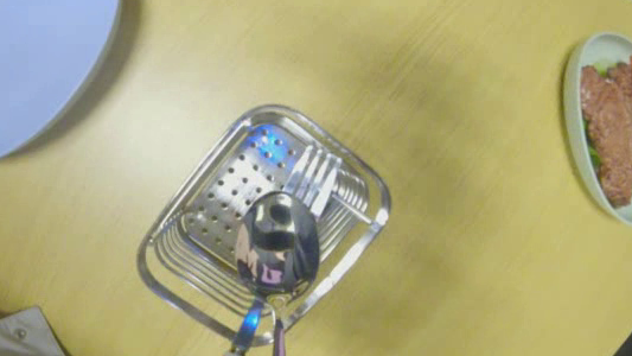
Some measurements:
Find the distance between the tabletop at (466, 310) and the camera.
around 284 millimeters
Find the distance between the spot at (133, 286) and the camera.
around 252 millimeters
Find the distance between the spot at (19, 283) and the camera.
around 238 millimeters
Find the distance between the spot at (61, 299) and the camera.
around 244 millimeters
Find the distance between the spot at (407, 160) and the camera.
around 267 millimeters
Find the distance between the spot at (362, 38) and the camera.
around 257 millimeters
